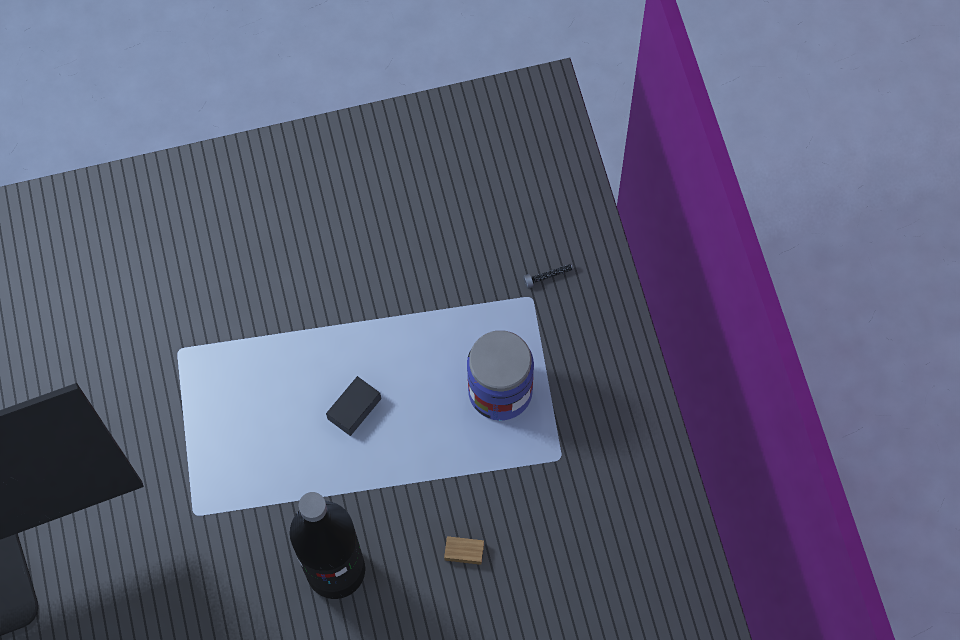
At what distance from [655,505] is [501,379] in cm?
26.7

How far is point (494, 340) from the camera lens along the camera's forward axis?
2.22 metres

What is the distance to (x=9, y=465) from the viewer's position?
6.360 ft

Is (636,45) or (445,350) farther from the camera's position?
(636,45)

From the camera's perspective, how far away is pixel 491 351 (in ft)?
7.25

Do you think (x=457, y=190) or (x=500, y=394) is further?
(x=457, y=190)

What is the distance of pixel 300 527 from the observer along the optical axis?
79.68 inches

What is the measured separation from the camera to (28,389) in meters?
2.33

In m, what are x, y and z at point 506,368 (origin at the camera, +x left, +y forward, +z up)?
(-0.033, 2.201, -0.061)

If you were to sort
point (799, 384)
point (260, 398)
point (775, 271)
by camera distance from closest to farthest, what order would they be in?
point (799, 384)
point (260, 398)
point (775, 271)

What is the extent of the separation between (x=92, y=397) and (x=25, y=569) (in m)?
0.24

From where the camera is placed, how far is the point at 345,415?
228.3cm

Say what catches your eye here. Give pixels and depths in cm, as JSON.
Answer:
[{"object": "bottle", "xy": [327, 547], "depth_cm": 202.9}, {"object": "jar", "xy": [500, 375], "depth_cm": 219.8}]

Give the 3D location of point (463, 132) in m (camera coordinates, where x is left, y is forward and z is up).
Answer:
(0.023, 2.466, 0.264)

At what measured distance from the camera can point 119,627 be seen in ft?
7.25

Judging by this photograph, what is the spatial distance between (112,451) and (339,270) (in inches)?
19.34

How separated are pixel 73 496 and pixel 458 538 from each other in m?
0.48

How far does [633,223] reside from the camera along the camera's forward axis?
9.623 ft
